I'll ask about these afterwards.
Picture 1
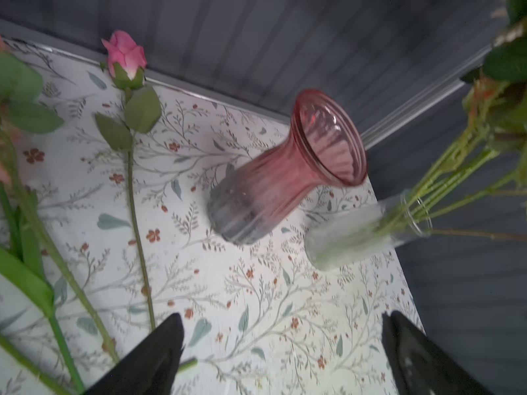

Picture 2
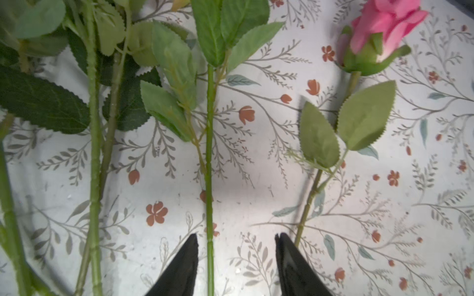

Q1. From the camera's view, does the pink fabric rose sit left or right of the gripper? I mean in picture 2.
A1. Right.

